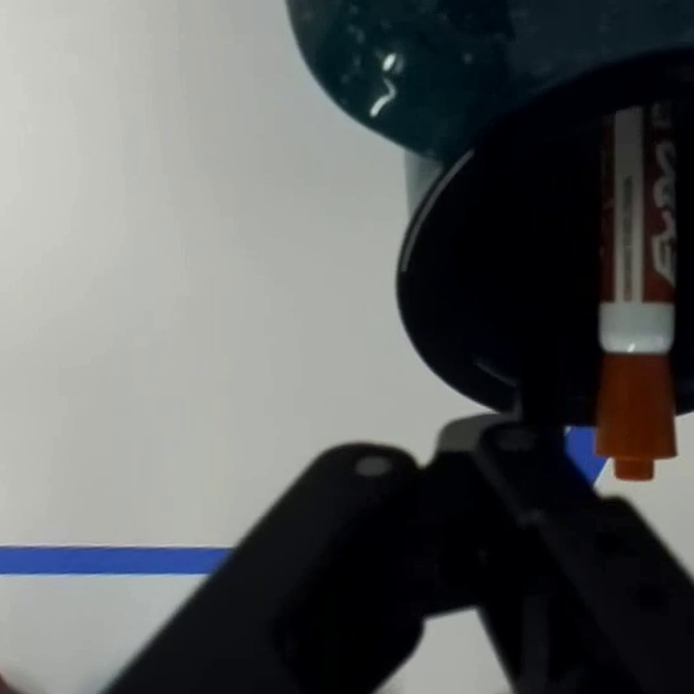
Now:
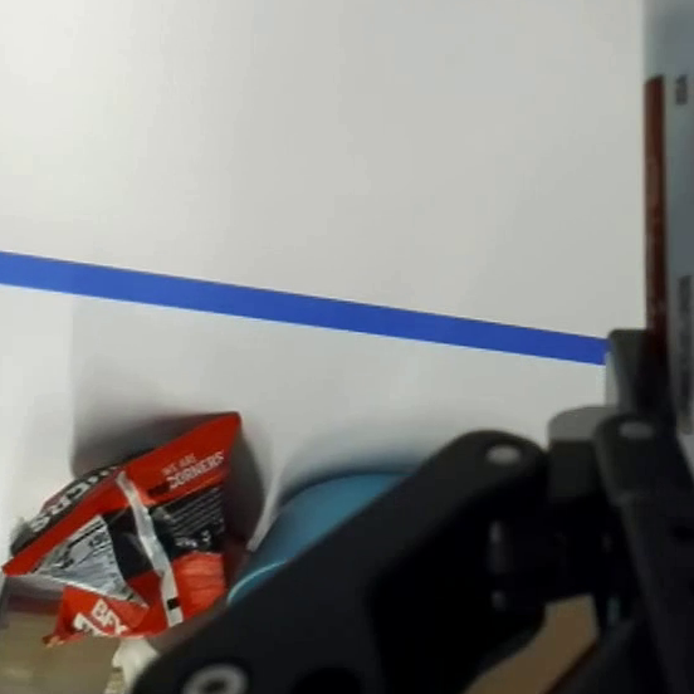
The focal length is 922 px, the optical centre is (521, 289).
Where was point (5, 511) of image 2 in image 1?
out of view
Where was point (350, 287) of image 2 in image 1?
[64, 533]
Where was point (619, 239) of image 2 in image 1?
hidden
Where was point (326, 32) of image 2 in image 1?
out of view
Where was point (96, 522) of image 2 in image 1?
out of view
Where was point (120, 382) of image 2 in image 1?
out of view
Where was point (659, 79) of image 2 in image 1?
moved
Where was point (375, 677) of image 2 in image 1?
on the gripper
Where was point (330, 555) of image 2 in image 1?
on the gripper
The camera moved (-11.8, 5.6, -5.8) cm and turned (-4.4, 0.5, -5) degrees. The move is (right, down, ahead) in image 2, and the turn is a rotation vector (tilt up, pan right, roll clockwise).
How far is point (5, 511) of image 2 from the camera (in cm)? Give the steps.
In image 1: out of view, so can't triangulate
Estimated depth ≈ 58.3 cm
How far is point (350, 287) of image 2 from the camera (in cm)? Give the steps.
In image 1: (64, 533)
Lens distortion: small
With the camera's turn undone = (64, 533) rotated by (4.4, -0.5, 5) degrees = (45, 419)
Parallax in x = 45 - 350 = -305 px
Pixels from centre = 45 - 521 = -476 px
Depth = (focal length * move right - pixels from centre * move ahead) / parallax = (922 * (-11.8) - (-476) * (-5.8)) / (-305) = (-10879.6 - 2760.8) / (-305) = -13640.4 / (-305) = 44.7 cm
